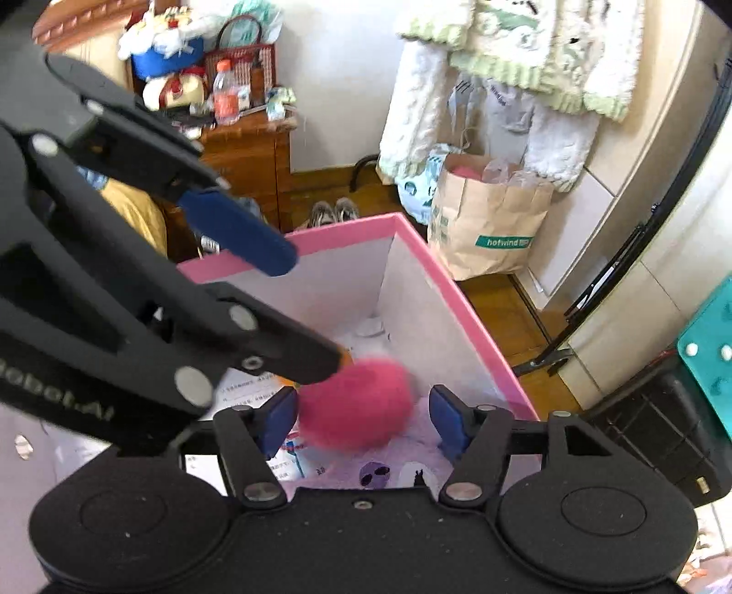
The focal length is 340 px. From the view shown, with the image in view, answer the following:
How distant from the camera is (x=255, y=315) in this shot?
0.09 metres

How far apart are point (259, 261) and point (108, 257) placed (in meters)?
0.09

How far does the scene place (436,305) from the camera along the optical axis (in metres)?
0.16

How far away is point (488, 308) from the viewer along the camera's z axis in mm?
1126

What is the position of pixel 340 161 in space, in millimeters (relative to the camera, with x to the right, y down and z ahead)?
(-90, -645, 1291)

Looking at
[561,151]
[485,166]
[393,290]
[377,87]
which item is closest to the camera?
[393,290]

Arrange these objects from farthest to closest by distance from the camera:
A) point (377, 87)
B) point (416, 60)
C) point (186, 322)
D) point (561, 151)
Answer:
point (377, 87), point (561, 151), point (416, 60), point (186, 322)

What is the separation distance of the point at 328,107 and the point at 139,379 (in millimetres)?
1301

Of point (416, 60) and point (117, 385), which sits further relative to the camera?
point (416, 60)

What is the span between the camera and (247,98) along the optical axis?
0.73 m

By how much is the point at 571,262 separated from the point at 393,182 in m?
0.68

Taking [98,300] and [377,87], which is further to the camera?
[377,87]

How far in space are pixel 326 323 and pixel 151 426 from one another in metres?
0.18

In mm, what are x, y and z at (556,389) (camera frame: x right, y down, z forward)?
(635, 232, 970)

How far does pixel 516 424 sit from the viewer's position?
0.295 ft

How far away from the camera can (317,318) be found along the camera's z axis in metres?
0.22

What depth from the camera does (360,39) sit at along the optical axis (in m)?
0.88

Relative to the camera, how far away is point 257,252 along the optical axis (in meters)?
0.14

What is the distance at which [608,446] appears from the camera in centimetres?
6.2

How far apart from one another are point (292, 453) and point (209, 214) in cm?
14.8

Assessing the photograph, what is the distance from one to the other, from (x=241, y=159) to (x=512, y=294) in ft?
3.29

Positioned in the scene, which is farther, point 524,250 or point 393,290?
point 524,250

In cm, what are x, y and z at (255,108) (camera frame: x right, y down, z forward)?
(-28.8, -56.6, 75.8)
